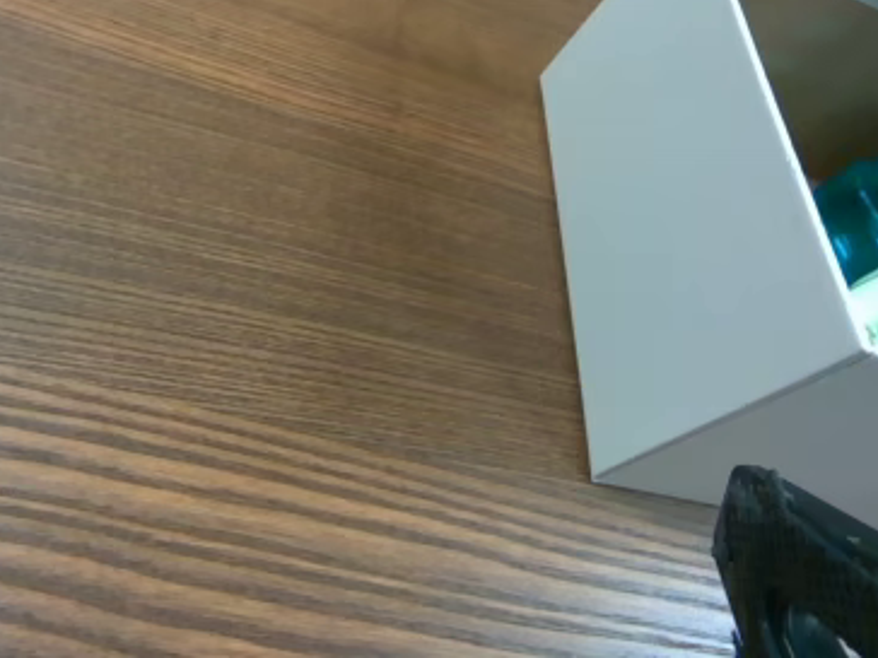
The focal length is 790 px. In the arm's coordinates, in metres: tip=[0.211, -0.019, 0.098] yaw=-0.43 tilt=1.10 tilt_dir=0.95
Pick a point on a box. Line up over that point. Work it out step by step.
Box: pixel (700, 261)
Where the gripper would land: (166, 629)
Offset right in the image ≈ 0.128 m
Offset up in the image ≈ 0.094 m
Image right, in the arm's axes = (cos(yaw), sin(yaw)) = (cos(-0.43), sin(-0.43)) = (0.909, -0.417)
Image up, in the arm's axes = (-sin(yaw), cos(yaw)) = (0.417, 0.909)
Move = offset right × image right + offset up × image up = 0.128 × (0.909, -0.417) + 0.094 × (0.417, 0.909) = (0.156, 0.032) m
New position = tip + move = (0.211, -0.019) + (0.156, 0.032) = (0.367, 0.013) m
Distance to move = √(0.156² + 0.032²) = 0.159 m
Lined up before moving (within 0.02 m)? 0.159 ≥ 0.02, so no
